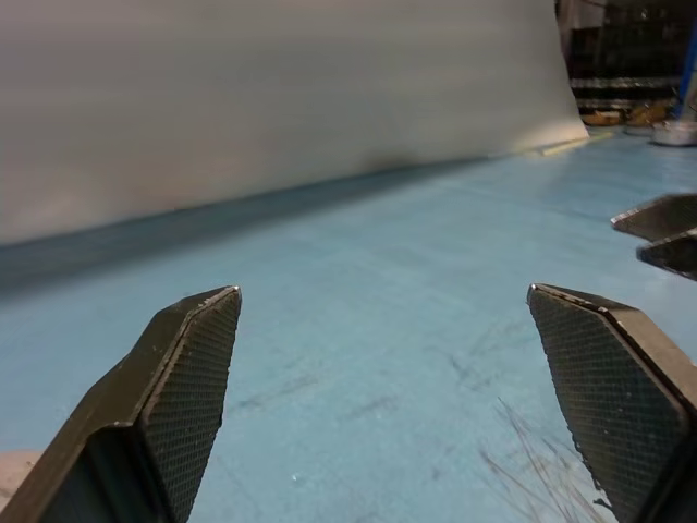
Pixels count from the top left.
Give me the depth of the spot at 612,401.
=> about 7.4cm
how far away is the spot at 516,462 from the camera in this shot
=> about 19.5cm
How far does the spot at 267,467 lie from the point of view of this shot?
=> about 20.1cm
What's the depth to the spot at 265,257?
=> about 42.4cm
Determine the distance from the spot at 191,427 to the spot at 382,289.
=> about 28.0cm
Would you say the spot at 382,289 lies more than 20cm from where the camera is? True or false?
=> true
